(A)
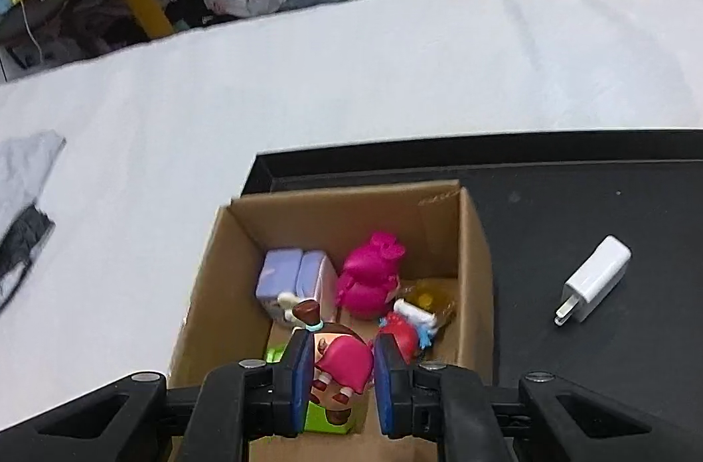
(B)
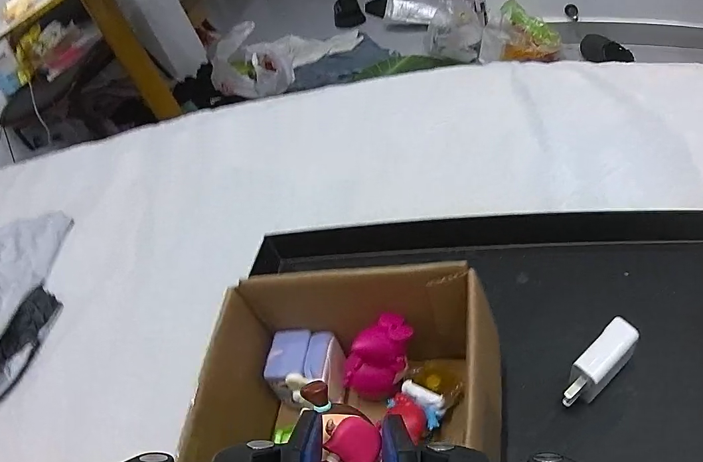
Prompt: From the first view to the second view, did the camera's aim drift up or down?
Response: up

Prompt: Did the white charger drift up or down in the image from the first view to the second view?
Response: down

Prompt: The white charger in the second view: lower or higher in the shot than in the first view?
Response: lower

